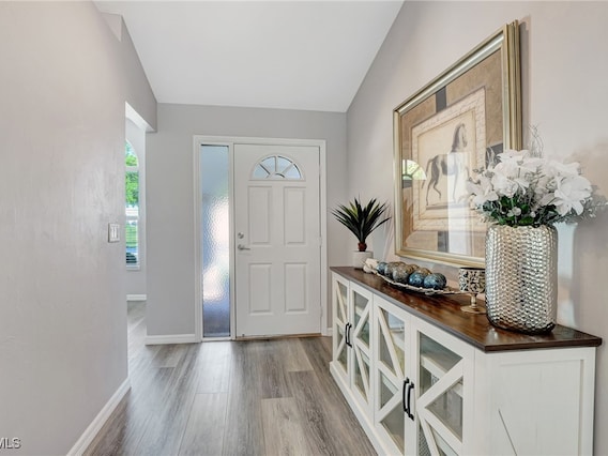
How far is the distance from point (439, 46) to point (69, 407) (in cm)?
265

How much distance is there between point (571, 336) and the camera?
1.01 meters

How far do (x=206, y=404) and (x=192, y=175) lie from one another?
1958mm

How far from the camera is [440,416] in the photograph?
1.20 meters

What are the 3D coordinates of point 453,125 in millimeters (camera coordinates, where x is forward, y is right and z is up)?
(1683, 764, 526)

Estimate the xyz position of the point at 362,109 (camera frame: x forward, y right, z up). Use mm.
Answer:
(2896, 517, 1062)

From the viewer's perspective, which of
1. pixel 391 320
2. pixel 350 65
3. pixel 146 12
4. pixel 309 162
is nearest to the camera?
pixel 391 320

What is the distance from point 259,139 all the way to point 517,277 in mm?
2582

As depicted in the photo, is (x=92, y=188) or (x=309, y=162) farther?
(x=309, y=162)

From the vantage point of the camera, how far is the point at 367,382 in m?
1.83

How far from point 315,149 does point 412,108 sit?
1354 millimetres

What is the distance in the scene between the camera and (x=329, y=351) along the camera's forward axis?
290cm

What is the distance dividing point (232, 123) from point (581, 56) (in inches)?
102

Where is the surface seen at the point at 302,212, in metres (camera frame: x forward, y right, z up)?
(3.24, -0.02, 0.16)

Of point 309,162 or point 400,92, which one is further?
point 309,162

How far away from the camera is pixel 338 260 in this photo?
3300mm

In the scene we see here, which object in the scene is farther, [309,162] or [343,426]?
[309,162]

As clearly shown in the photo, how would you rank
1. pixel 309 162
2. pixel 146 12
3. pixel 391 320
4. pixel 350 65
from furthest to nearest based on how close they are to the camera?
pixel 309 162
pixel 350 65
pixel 146 12
pixel 391 320

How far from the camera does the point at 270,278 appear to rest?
320 cm

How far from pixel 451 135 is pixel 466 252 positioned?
610mm

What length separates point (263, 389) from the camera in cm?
222

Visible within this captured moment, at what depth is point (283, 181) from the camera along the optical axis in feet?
10.5

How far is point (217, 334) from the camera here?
3.13 metres
